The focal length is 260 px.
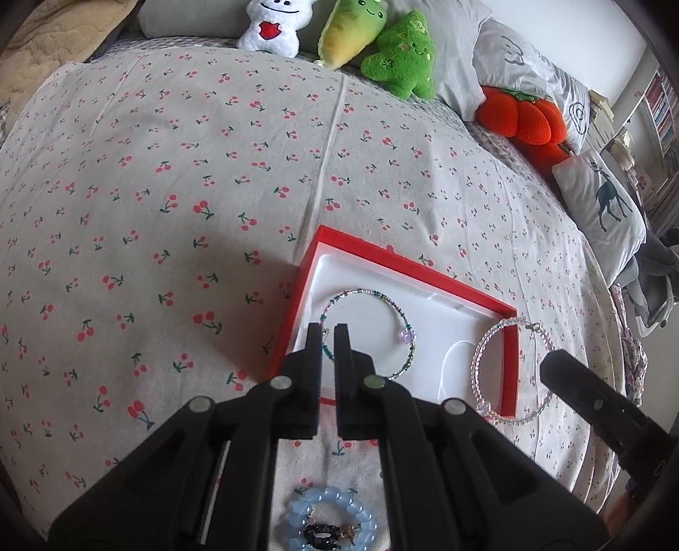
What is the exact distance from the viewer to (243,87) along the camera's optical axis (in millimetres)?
236

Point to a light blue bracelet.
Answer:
[331,504]

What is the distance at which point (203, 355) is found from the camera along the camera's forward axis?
0.138 m

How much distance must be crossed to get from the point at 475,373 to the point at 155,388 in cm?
21.3

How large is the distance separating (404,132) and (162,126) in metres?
0.279

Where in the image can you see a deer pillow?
[602,199]

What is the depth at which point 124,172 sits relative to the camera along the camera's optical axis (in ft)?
0.552

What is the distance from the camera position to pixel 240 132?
0.743ft

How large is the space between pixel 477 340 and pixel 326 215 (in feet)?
0.517

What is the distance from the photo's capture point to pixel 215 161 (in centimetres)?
20.6

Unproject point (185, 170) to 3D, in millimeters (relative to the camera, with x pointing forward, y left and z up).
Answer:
(190, 123, 83)

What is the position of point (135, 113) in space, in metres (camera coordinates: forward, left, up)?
(0.196, 0.218, 0.173)

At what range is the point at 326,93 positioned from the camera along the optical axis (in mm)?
267

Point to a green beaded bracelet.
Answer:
(369, 293)

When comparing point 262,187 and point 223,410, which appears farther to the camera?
point 262,187

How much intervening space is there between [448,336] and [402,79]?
17.96 inches

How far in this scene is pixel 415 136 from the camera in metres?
0.287

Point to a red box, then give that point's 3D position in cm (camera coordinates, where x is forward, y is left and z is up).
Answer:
[407,265], at (15.9, -4.9, 0.1)

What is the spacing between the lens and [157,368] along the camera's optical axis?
12.2 cm

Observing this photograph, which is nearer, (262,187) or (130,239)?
(130,239)

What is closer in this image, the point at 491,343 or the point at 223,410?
the point at 223,410
